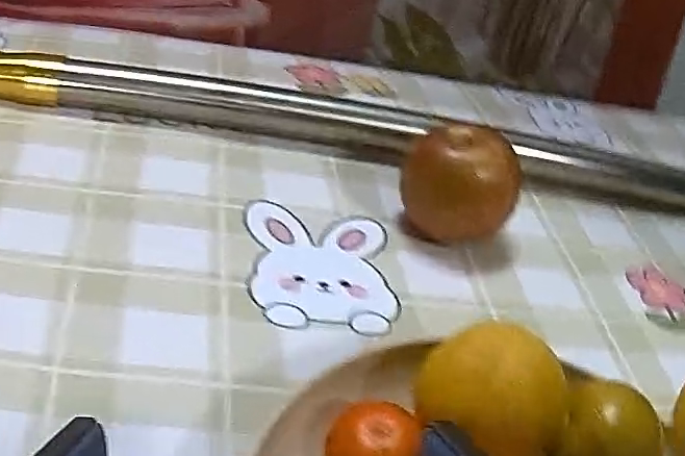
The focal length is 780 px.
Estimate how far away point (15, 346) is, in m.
0.29
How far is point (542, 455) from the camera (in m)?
0.26
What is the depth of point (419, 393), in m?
0.27
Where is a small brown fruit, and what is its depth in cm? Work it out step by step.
Position in the image: (461, 173)
Edges: (401, 188), (520, 176)
Size in the image = sqrt((520 - 401)**2 + (188 - 176)**2) = 120 px
Actual size ~ 6.2 cm
Distance = focal length * actual size / size in the image = 780 * 6.2 / 120 = 40.3 cm
